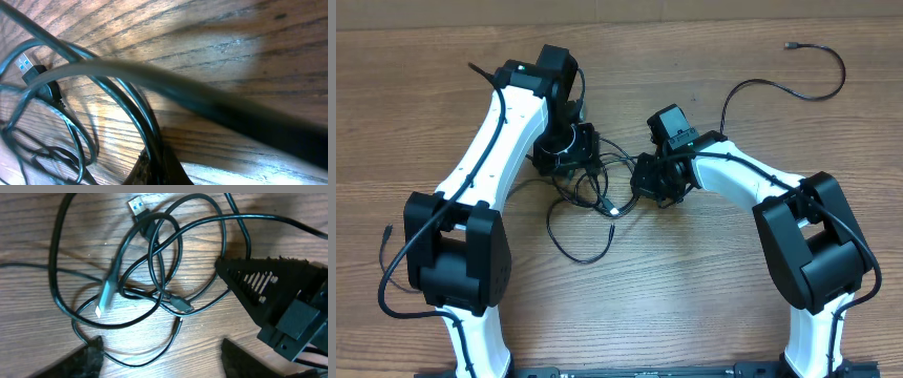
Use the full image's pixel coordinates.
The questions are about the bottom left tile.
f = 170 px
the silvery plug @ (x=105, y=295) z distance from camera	165 millimetres
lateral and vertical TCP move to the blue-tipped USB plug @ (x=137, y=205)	left: 23 millimetres, then up: 72 millimetres
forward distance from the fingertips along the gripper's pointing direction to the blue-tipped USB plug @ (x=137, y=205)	92 millimetres
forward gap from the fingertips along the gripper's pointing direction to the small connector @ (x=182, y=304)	95 millimetres
